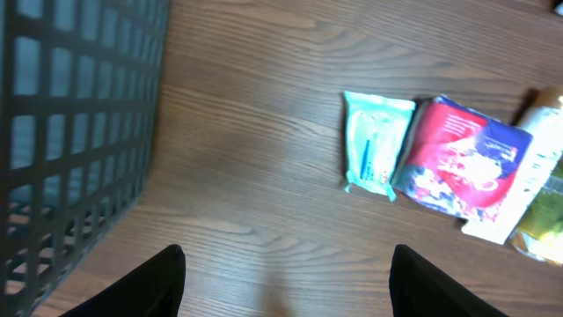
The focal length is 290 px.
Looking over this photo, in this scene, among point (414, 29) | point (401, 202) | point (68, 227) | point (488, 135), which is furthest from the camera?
point (401, 202)

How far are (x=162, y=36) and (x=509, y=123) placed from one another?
1.491 feet

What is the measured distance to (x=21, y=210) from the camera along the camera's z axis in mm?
144

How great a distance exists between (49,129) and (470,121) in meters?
0.383

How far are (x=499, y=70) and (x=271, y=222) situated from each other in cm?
36.3

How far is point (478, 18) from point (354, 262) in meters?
0.364

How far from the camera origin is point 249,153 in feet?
1.250

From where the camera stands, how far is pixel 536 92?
0.376m

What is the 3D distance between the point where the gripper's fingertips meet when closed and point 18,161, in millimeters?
138

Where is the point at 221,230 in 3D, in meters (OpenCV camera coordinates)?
(-0.086, 0.098, 0.398)

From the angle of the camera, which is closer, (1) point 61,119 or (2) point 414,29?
(1) point 61,119

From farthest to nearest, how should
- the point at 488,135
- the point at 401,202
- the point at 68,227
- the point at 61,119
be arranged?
the point at 401,202 → the point at 488,135 → the point at 68,227 → the point at 61,119

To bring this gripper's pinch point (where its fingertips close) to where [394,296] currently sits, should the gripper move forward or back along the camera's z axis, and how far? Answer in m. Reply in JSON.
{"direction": "back", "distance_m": 0.018}

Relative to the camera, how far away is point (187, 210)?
39.2cm

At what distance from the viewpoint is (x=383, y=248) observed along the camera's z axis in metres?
0.409

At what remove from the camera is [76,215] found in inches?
7.75

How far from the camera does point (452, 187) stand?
333 mm

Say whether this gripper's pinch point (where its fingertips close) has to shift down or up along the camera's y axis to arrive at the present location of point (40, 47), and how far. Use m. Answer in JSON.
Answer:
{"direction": "up", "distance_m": 0.088}

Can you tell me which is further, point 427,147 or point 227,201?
point 227,201

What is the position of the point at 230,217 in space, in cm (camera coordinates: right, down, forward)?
(-7.2, 7.9, 39.5)

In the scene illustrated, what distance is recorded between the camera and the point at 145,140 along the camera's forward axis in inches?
12.31

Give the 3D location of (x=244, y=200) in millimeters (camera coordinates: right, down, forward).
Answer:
(-52, 55, 391)

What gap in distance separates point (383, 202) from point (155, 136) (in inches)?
12.66

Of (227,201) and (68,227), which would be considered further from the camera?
(227,201)

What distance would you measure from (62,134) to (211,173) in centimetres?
22.3

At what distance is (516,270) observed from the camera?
420mm

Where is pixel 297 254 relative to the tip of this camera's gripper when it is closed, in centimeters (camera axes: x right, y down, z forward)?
(2.2, 10.1, 31.2)
